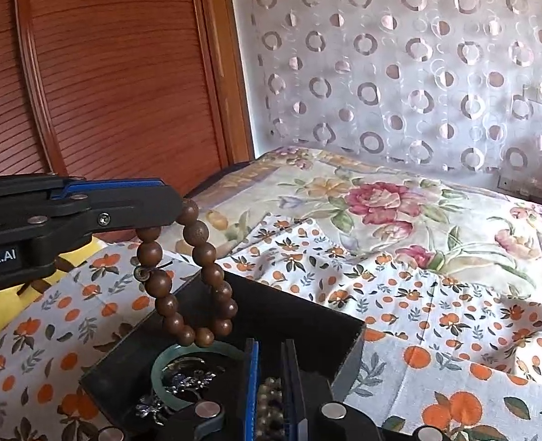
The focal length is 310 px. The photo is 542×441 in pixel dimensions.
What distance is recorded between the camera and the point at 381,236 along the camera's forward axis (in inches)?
32.14

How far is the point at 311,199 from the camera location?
1041 mm

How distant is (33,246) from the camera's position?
0.232 ft

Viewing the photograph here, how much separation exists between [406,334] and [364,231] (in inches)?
15.29

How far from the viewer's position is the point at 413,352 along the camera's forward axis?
0.637 ft

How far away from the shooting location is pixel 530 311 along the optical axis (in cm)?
45.4

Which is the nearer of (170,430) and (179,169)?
(170,430)

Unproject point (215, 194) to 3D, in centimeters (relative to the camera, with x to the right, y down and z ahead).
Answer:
(-18.2, -9.0, 101.9)

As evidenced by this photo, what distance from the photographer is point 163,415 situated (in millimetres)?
158

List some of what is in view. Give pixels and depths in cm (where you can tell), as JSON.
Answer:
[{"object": "bangle", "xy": [162, 368]}, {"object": "box", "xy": [346, 335]}, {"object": "bracelet", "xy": [189, 280]}, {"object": "beads", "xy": [267, 418], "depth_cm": 15.0}]

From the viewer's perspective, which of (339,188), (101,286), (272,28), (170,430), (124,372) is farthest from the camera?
(272,28)

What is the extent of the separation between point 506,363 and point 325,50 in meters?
1.911

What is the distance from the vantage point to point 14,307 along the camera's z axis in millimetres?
398

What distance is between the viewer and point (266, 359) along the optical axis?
20.2 centimetres

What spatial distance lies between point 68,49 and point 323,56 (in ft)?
5.049

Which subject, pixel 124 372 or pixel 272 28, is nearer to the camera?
pixel 124 372

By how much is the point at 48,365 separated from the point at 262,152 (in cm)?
224.8

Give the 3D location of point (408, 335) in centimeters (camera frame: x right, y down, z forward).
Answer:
(25.6, 20.3, 50.4)
